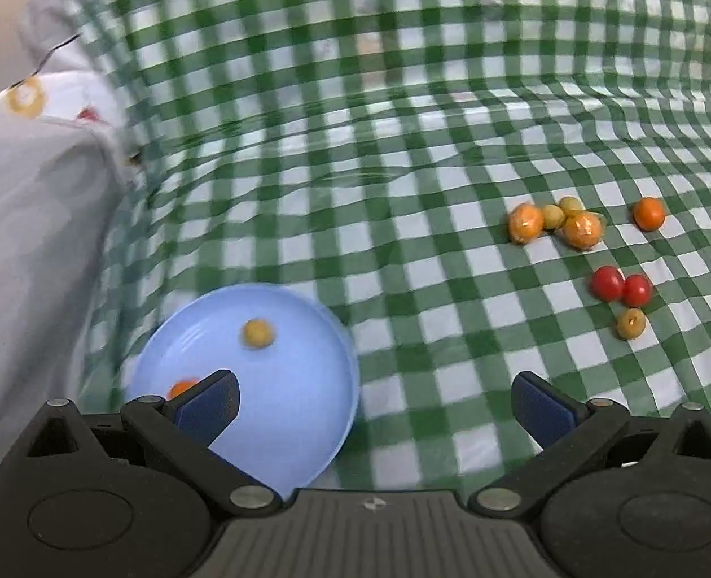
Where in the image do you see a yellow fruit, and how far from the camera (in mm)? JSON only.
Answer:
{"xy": [631, 324], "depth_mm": 300}

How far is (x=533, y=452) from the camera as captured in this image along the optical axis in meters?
0.271

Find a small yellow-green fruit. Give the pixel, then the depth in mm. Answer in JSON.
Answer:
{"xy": [258, 333], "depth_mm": 342}

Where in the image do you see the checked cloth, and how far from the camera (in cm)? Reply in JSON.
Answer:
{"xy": [389, 65], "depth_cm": 52.3}

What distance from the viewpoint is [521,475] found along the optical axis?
66 millimetres

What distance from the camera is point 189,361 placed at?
0.342 metres

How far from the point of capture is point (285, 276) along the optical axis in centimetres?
40.2

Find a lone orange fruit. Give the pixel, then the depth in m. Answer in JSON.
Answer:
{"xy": [648, 213], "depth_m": 0.366}

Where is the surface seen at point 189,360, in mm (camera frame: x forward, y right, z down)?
(344, -145, 63)

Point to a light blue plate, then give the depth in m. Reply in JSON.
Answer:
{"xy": [288, 404], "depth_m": 0.317}

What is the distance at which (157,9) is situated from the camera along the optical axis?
41.9 centimetres

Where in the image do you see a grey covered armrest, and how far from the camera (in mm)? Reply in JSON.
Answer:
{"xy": [22, 212], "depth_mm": 312}

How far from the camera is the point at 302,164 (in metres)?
0.486

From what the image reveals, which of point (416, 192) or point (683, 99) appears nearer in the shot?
point (416, 192)

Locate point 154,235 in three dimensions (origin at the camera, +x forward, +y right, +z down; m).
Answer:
(0.438, -0.229, -0.059)

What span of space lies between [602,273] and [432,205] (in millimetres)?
186

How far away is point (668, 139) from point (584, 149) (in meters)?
0.165

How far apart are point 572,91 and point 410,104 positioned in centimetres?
25.3

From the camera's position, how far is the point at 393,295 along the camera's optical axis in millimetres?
375

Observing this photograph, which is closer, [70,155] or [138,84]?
[70,155]

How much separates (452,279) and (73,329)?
0.381 m

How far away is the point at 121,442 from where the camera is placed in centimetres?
8.1
